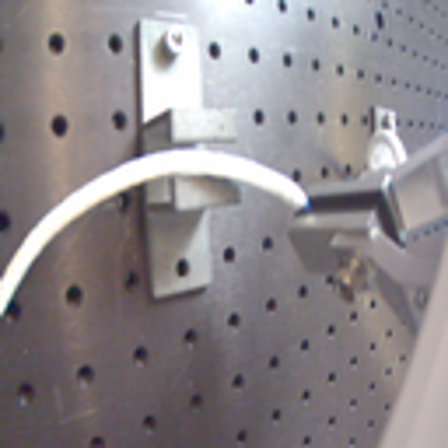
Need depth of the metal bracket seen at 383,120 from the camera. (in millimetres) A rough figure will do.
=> roughly 252 millimeters
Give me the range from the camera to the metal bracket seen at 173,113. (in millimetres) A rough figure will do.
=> roughly 124 millimeters
